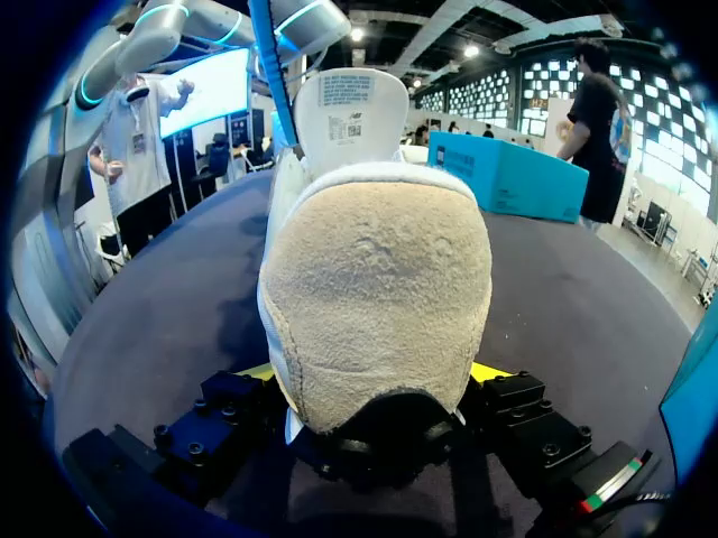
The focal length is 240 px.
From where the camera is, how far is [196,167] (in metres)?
2.230

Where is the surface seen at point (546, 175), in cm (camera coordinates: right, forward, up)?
(34.1, 34.4, 19.8)

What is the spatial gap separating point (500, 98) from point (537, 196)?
23.260 feet

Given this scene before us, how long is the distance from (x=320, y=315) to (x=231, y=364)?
11.8cm

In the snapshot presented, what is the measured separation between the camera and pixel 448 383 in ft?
0.214

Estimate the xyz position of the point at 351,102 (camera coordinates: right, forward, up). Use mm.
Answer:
(-15, 120, 110)

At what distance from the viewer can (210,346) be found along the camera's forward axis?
13.8 cm

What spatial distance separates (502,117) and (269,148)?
19.546ft

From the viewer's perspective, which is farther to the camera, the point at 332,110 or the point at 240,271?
the point at 240,271

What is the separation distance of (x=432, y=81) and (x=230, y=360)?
8185 mm

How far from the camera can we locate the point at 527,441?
43 millimetres

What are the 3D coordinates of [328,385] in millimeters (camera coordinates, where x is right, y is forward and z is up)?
(-13, 62, -31)

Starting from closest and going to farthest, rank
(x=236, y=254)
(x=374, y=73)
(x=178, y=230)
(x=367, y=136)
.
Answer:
(x=374, y=73)
(x=367, y=136)
(x=236, y=254)
(x=178, y=230)

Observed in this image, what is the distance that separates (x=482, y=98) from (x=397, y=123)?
764.7cm

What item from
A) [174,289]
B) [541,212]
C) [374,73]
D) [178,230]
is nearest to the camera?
[374,73]

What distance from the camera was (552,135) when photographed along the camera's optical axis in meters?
3.662

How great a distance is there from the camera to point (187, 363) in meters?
0.122

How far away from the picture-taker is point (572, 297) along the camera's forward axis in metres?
0.192

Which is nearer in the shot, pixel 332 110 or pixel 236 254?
pixel 332 110

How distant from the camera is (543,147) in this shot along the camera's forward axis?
4.145m

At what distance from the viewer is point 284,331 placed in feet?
0.205

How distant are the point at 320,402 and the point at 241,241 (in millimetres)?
279

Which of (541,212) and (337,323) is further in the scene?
(541,212)
